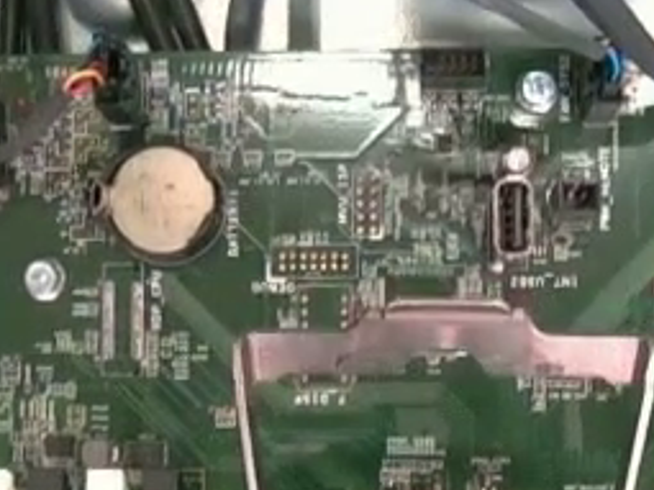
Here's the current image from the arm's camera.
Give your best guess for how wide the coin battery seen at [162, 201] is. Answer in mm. 24
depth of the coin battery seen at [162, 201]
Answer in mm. 189
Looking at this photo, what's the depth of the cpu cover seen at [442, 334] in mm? 193
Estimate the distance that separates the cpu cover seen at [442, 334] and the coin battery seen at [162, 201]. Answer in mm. 58
